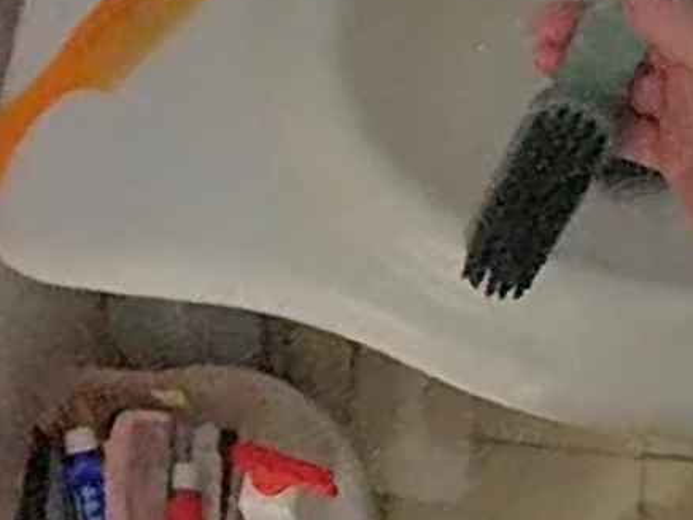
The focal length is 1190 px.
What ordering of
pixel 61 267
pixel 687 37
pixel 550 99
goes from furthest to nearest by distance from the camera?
pixel 61 267
pixel 550 99
pixel 687 37

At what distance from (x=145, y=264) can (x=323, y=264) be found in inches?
4.04

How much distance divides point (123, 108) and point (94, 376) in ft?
1.17

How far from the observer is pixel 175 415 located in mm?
1023

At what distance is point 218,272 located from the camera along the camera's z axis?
679 millimetres

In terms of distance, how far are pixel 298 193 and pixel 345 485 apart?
1.593 ft

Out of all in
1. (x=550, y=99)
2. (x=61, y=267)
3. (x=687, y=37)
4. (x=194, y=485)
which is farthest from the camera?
(x=194, y=485)

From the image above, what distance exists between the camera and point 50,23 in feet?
2.38

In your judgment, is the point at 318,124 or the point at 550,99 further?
the point at 318,124

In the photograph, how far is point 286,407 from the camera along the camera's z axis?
1072 mm

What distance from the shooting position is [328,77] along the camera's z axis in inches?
27.64

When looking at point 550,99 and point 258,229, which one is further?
point 258,229

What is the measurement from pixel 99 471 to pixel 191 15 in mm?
431

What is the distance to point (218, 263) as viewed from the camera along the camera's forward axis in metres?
0.68

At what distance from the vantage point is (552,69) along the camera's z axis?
0.48 metres

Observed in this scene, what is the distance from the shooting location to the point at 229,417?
1033 millimetres

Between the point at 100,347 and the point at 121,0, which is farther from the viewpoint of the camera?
the point at 100,347

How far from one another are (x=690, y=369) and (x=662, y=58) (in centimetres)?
23.7

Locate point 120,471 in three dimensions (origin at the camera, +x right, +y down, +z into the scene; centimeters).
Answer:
(-18.8, 17.5, 99.2)

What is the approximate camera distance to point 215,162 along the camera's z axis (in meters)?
0.70

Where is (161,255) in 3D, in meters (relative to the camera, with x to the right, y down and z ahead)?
(-0.106, -0.003, 0.684)

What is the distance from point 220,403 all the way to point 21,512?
0.630ft

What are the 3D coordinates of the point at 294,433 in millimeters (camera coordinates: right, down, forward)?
(-46, 155, 1068)
